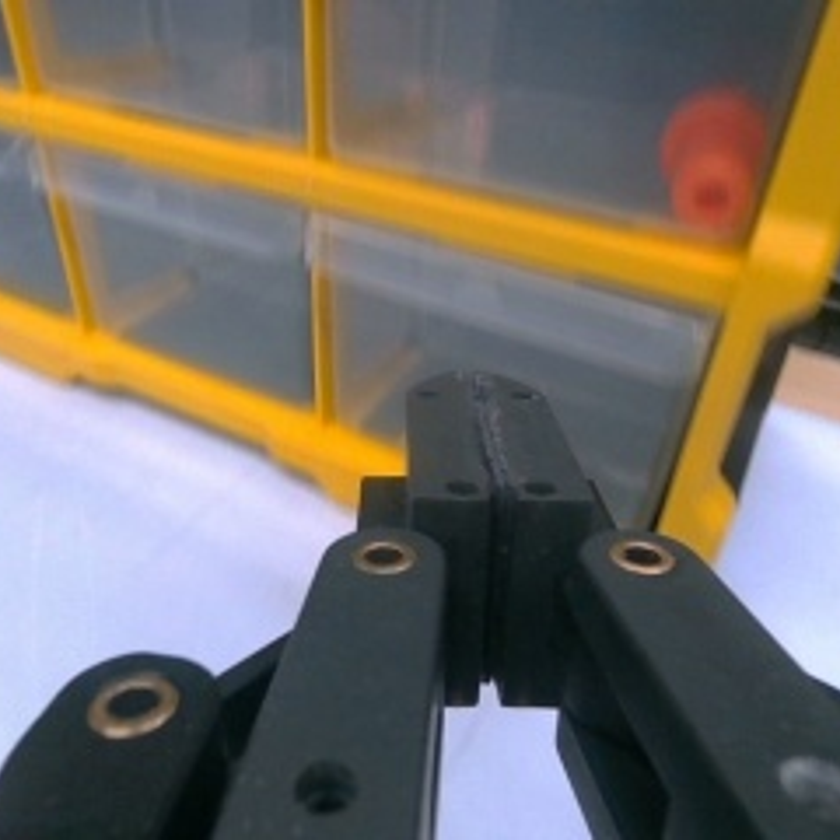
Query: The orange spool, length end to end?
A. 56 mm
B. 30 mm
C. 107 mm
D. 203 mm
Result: B
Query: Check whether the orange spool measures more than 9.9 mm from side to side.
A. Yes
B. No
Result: A
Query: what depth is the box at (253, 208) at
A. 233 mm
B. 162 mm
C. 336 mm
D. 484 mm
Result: A
